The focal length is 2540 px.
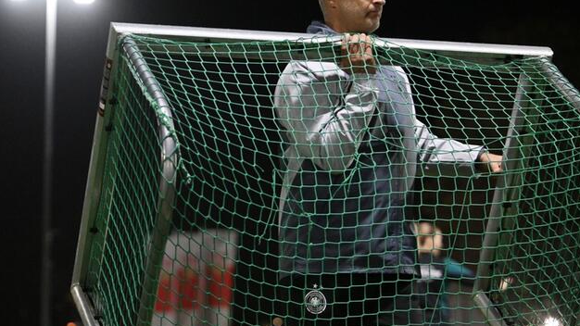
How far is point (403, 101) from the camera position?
26.5 ft

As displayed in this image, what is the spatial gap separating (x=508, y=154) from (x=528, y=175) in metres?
0.62

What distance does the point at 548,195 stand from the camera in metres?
8.15

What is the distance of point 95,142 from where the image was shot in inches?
336

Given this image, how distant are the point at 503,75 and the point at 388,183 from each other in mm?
1502

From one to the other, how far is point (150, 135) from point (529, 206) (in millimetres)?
1430

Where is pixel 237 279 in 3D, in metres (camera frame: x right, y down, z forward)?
(-0.20, 0.44, 9.62)

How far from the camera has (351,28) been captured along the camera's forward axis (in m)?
8.24

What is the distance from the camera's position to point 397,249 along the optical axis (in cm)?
787

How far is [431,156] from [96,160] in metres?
1.18

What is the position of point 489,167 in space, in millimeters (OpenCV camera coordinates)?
(655, 14, 8339)

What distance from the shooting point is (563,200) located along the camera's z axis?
9.81 metres

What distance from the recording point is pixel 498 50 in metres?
8.36

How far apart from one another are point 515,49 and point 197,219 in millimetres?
1195

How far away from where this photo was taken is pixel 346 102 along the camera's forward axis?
7703 mm

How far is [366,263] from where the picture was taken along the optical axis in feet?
25.4

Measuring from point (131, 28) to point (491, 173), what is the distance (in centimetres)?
127

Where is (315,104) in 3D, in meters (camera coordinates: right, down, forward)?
(0.08, -0.18, 7.92)

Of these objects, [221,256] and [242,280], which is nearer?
[221,256]
